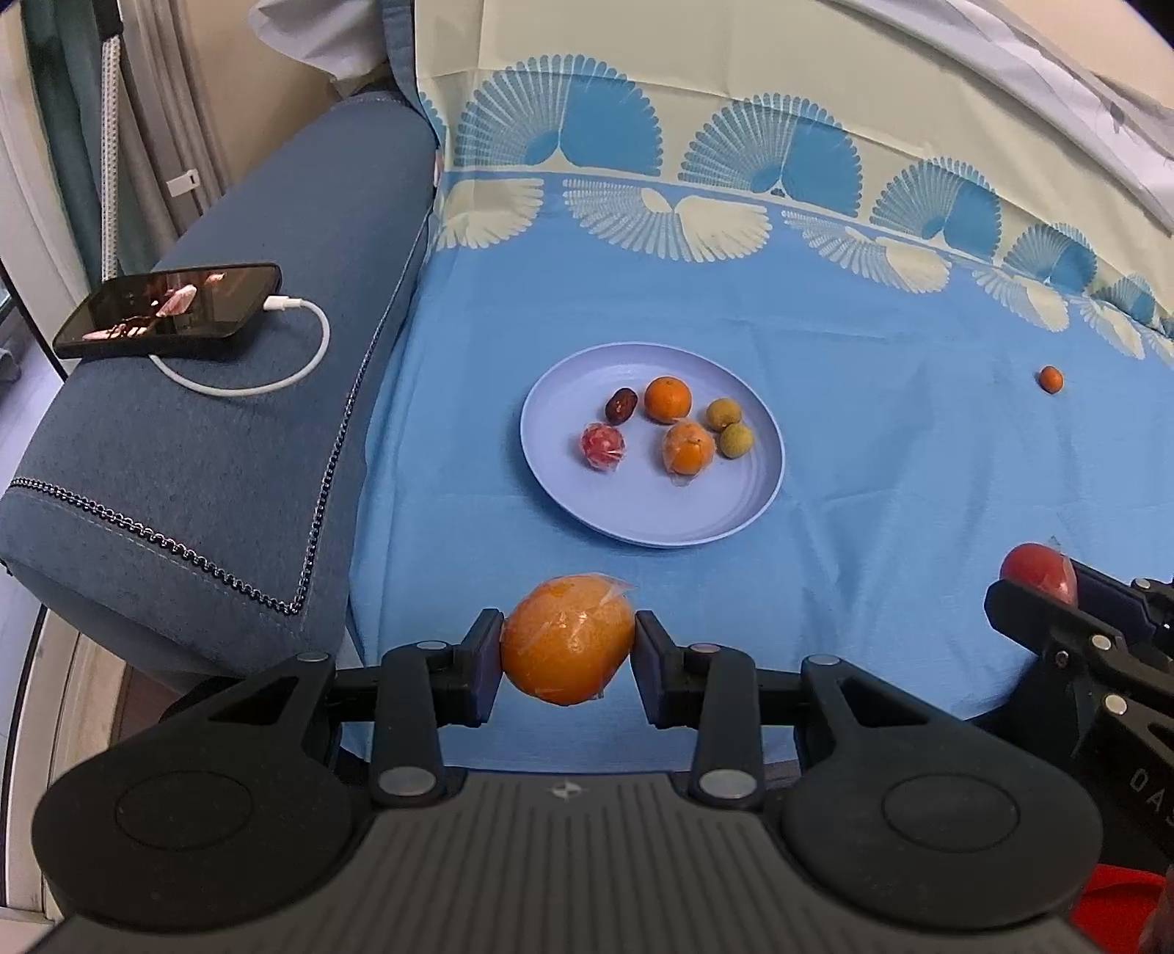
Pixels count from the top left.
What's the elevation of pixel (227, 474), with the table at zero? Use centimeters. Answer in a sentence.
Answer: It's 13.0 cm up.
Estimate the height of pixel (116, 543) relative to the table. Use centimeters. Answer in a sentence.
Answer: Its height is 15.4 cm.
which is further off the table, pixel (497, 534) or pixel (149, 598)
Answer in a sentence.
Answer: Pixel (149, 598) is higher.
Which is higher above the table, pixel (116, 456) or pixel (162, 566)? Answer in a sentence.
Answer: It's pixel (116, 456).
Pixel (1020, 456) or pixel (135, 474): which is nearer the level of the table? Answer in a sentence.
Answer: It's pixel (1020, 456).
